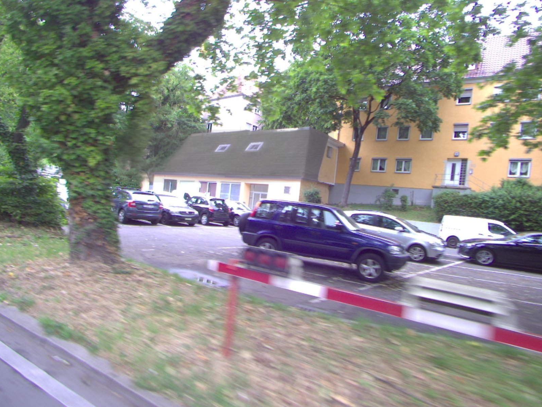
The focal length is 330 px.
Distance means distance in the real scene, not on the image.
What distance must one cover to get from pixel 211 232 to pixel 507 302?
11.0m

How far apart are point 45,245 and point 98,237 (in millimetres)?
2418

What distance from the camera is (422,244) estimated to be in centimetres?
1170

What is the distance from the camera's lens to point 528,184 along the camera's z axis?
20.8 metres

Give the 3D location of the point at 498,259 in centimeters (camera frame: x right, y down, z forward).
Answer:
(845, 200, 1237)

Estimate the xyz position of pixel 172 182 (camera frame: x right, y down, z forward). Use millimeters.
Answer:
(-12197, -2496, 41468)

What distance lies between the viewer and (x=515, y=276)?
10907mm

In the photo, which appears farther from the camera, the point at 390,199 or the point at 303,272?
the point at 390,199

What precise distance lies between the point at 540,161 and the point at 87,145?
29256 millimetres

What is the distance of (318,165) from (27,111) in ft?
86.6

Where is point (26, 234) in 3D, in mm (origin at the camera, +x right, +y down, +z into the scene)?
(-5334, 656, 7269)

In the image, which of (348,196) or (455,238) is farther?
(348,196)

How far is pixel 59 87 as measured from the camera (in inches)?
171

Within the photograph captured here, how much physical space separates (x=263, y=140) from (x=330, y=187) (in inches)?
304

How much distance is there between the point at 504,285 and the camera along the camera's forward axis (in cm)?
910

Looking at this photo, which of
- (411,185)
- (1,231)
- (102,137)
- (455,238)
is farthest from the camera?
(411,185)

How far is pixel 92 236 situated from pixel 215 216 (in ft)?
43.6

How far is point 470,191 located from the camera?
2503 centimetres

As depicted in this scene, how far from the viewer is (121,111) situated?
4.73 m

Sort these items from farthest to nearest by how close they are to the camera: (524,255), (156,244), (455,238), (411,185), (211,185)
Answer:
1. (211,185)
2. (411,185)
3. (455,238)
4. (524,255)
5. (156,244)

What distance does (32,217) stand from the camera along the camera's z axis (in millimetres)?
7915

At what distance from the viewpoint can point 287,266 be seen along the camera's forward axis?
8.66 m
